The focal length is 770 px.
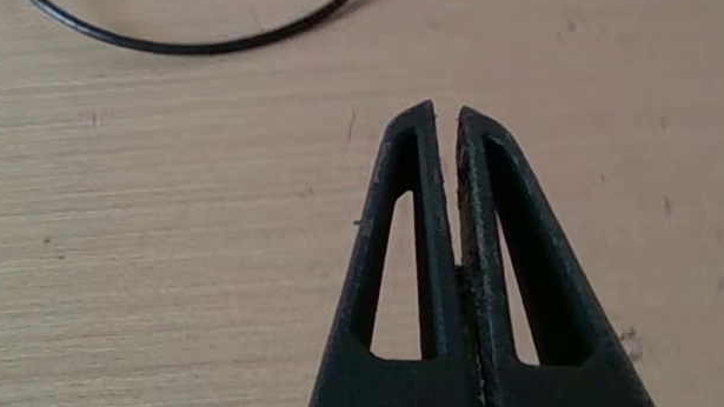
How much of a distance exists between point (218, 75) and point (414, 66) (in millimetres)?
93

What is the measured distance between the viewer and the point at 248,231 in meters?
0.310

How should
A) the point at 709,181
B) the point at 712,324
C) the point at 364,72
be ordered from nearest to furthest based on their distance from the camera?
the point at 712,324
the point at 709,181
the point at 364,72

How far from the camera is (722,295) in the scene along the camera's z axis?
11.00 inches

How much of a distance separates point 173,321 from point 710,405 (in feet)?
0.631

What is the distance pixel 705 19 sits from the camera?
362mm

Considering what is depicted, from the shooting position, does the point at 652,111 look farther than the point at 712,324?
Yes

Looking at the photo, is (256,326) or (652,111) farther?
(652,111)

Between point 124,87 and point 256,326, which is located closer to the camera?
point 256,326

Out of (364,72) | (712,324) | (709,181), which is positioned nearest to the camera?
(712,324)

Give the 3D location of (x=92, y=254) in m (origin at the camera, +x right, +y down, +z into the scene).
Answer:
(-0.108, 0.020, 0.310)

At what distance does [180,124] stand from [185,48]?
0.045m

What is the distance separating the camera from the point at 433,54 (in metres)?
0.361

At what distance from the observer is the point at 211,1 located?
1.283ft

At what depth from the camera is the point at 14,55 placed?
38.2 cm

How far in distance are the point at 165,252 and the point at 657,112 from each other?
0.715 ft

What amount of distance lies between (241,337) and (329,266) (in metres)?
0.042

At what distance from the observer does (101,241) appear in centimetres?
31.3

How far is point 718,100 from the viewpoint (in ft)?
1.091

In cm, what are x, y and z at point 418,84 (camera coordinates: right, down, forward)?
(2.6, -5.5, 35.1)

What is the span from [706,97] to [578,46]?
0.063 meters

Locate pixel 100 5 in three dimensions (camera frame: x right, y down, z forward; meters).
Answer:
(-0.137, -0.104, 0.396)

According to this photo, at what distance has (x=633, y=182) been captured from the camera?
311 millimetres
